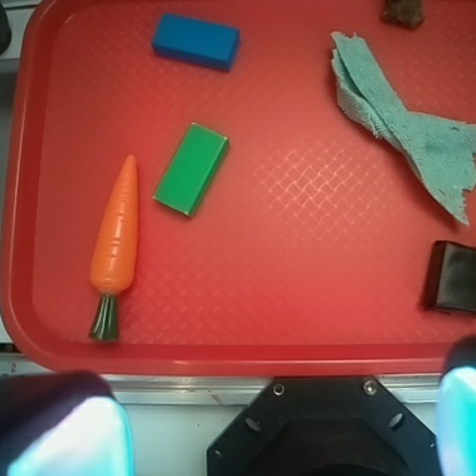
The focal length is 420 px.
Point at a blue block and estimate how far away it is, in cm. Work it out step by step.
Pixel: (197, 39)
Endpoints: (155, 32), (237, 51)
Span in the image = √((237 − 155)² + (51 − 32)²) = 84 px
Physical span ≈ 6.6 cm
Depth = focal length × physical span ÷ span in the image = 420 × 6.6 ÷ 84 = 33.0 cm
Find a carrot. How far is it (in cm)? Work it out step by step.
Pixel: (116, 244)
Endpoints: (105, 341), (123, 162)
Span in the image = √((123 − 105)² + (341 − 162)²) = 180 px
Physical span ≈ 13.1 cm
Depth = focal length × physical span ÷ span in the image = 420 × 13.1 ÷ 180 = 30.6 cm
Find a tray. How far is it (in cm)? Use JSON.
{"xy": [285, 353], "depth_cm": 29.6}
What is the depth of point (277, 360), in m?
0.288
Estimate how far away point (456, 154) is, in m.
0.316
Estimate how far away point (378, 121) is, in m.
0.313
